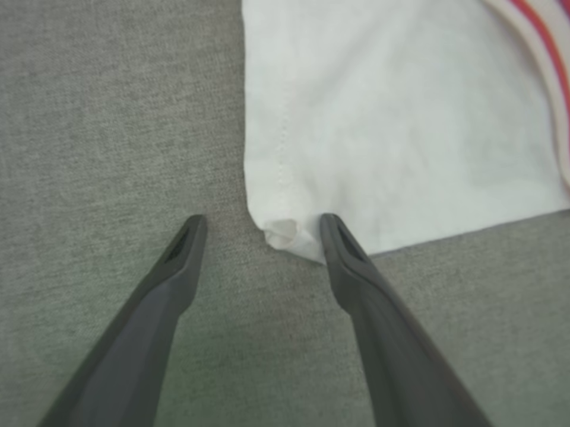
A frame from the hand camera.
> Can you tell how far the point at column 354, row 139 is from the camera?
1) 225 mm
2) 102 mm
2) 102 mm
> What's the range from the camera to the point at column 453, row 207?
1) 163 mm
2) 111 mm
2) 111 mm
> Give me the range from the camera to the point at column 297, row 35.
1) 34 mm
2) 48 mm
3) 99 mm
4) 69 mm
3) 99 mm
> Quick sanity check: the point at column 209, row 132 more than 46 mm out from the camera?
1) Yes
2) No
1) Yes
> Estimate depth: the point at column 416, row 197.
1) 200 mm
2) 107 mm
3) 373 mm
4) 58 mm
2) 107 mm
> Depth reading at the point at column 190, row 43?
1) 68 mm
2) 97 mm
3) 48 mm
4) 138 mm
2) 97 mm
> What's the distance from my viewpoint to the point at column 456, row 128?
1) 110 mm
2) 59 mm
1) 110 mm
